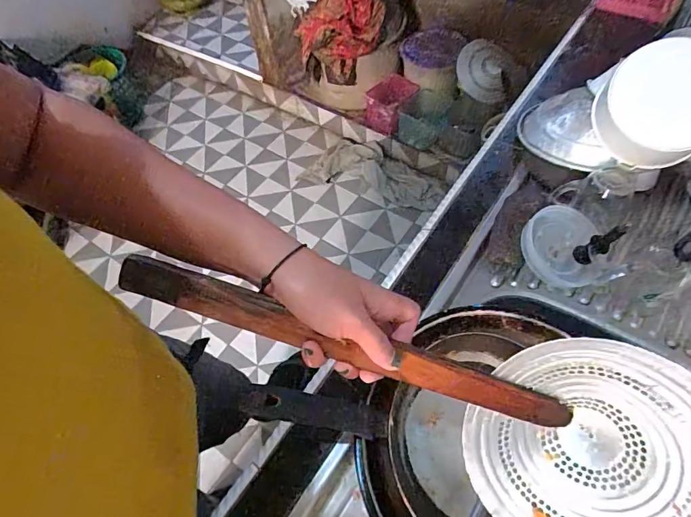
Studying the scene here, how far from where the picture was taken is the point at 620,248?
650mm

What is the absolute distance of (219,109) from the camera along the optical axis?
227.8cm

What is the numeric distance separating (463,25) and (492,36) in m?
0.127

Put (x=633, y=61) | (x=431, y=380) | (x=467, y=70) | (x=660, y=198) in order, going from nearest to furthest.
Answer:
(x=431, y=380) → (x=633, y=61) → (x=660, y=198) → (x=467, y=70)

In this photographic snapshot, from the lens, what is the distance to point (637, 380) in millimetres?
331

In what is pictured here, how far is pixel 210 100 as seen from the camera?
2.351 meters

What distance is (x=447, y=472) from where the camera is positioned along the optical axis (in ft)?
1.599

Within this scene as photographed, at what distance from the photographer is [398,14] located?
165.9cm

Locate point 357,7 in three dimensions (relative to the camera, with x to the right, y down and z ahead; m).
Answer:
(0.043, -0.913, 1.588)

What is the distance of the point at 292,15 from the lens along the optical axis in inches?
71.37

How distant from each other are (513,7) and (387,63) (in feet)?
1.784

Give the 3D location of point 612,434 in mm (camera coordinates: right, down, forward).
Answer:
(224, 148, 367)

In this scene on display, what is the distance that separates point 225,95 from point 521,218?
2173 millimetres

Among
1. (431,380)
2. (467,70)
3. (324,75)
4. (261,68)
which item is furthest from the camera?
(261,68)

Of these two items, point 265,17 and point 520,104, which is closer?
point 520,104

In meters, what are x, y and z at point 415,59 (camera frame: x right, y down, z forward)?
(0.278, -0.790, 1.733)

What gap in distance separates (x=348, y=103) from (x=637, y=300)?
5.116 feet

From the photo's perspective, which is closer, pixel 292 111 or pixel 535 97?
pixel 535 97

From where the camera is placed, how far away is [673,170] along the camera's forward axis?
67.7 centimetres

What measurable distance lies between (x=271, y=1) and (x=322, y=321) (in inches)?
74.41

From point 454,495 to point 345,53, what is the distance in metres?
1.598

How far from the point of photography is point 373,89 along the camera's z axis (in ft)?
6.019
